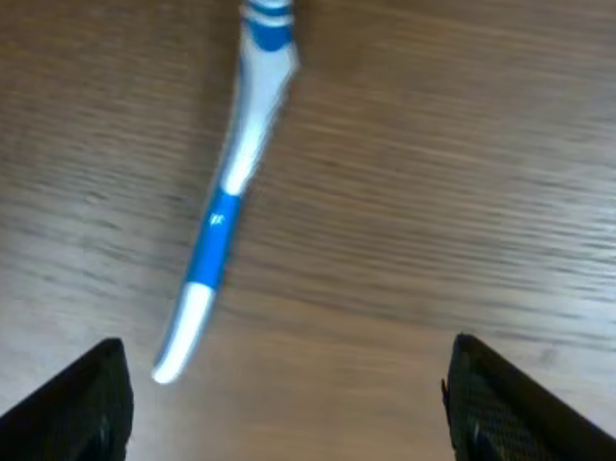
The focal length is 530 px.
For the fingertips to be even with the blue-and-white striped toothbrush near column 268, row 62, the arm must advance 1.5 inches.
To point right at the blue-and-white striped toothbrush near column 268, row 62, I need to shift 0.2 inches left and 1.8 inches up.
